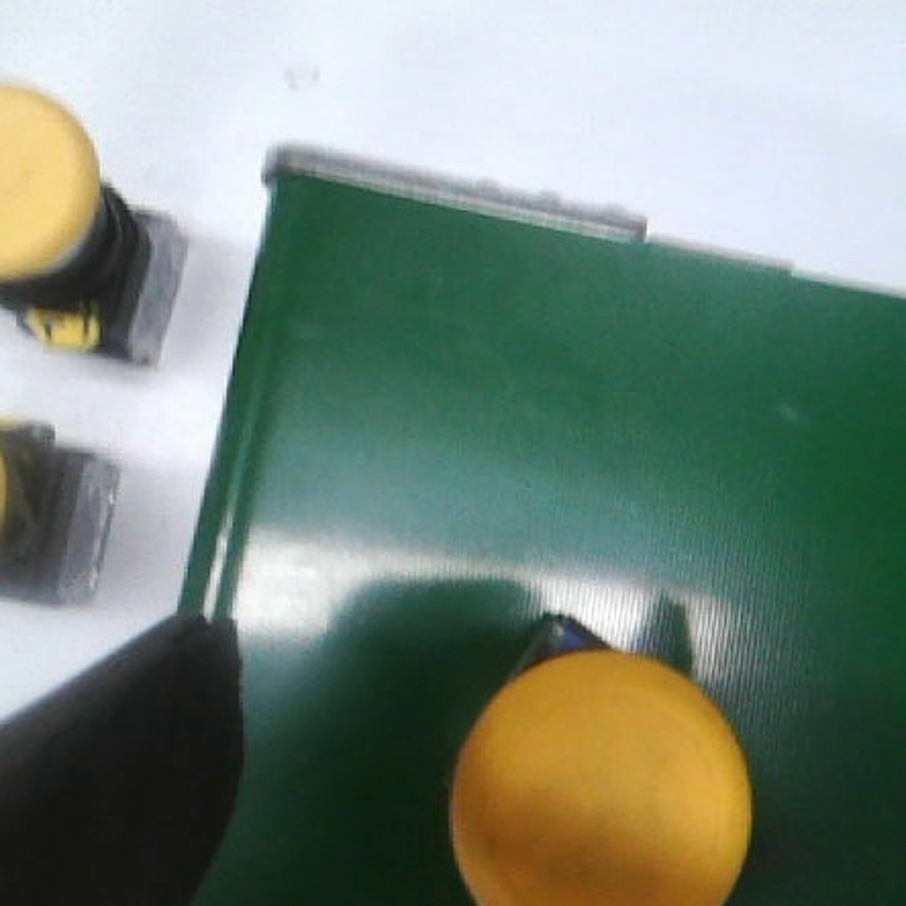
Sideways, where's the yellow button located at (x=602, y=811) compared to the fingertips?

Right by 3 millimeters

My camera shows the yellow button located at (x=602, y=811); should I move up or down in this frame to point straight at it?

Down

